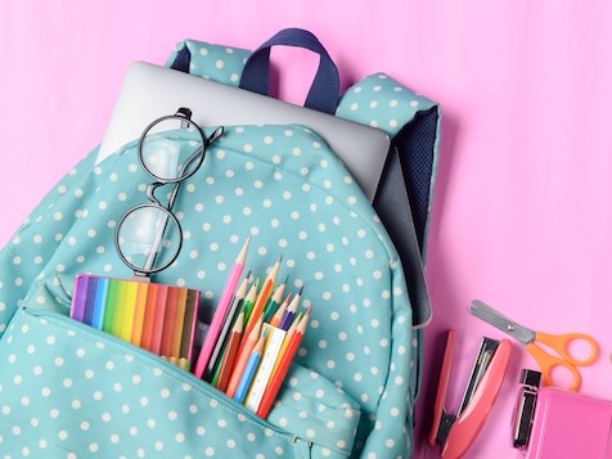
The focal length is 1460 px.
In three-dimensional space, how far apart are the colored pencil near <221, 311> and the silver laptop near <237, 108>?
0.180 m
What is the depth value of the colored pencil near <221, 311>?
1.150 m
How far is the round eyeglasses near <165, 167> from where the picture was taken?
1.178 m
